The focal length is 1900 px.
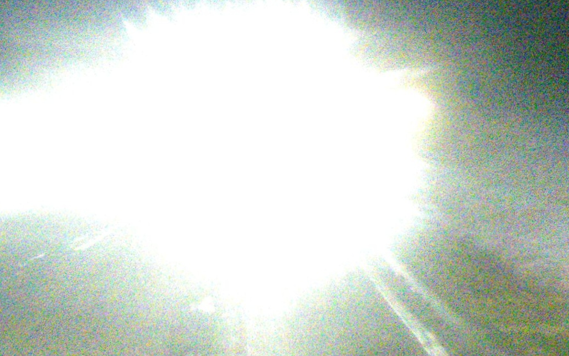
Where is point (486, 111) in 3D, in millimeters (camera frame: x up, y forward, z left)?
(2162, 62022, -6585)

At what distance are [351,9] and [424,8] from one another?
7.82 feet

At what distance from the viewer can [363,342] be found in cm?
1372

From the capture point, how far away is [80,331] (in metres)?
13.8

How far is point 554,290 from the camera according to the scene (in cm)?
1669

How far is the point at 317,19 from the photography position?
6218 cm

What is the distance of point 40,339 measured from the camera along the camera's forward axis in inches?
523

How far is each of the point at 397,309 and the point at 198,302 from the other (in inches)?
68.4

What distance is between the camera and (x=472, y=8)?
61952 mm

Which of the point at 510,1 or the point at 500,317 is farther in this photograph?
the point at 510,1

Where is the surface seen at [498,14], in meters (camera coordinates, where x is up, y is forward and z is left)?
(5.31, 61.98, -6.99)

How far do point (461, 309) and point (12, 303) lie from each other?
3718mm

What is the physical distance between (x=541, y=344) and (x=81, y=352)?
3.28 m

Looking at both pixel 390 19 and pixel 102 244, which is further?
pixel 390 19

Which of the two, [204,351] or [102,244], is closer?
[204,351]

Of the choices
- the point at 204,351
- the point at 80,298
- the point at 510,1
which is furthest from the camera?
the point at 510,1

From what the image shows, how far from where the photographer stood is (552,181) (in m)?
27.0

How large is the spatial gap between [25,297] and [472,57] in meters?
46.4

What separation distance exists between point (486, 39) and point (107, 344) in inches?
1961

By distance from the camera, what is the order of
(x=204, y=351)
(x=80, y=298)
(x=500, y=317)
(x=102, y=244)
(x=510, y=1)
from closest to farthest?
(x=204, y=351), (x=500, y=317), (x=80, y=298), (x=102, y=244), (x=510, y=1)

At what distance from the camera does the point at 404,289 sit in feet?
58.7

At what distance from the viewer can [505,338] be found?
12.9 m

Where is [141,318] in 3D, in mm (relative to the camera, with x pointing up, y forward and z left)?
(-1117, 15159, 1141)
